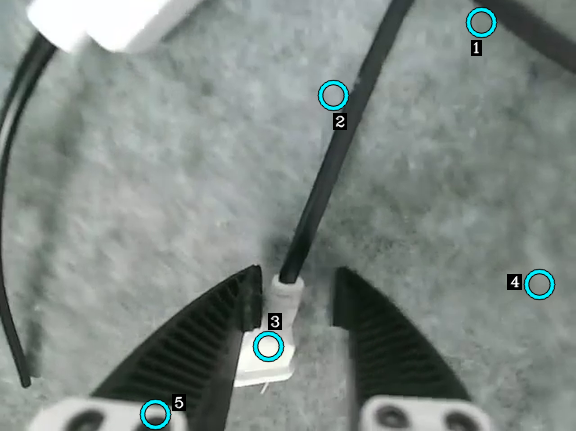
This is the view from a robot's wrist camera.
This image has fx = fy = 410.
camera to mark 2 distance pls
0.110m, roughly.

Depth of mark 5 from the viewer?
Depth: 0.072m.

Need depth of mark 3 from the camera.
The depth is 0.129m.

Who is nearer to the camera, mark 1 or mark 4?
The closer one is mark 1.

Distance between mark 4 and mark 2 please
Straight line: 0.094m.

